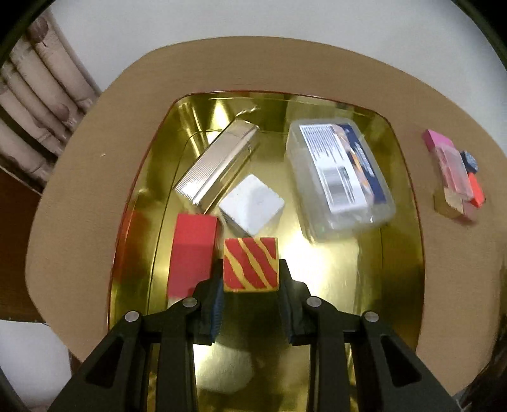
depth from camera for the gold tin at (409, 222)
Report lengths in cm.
I'd say 10.7 centimeters.
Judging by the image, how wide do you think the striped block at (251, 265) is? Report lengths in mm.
It's about 28 millimeters across.
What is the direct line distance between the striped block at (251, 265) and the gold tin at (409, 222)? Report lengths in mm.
I get 115 millimeters.
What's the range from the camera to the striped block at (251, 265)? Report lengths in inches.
The camera is 3.9 inches from the striped block at (251, 265).
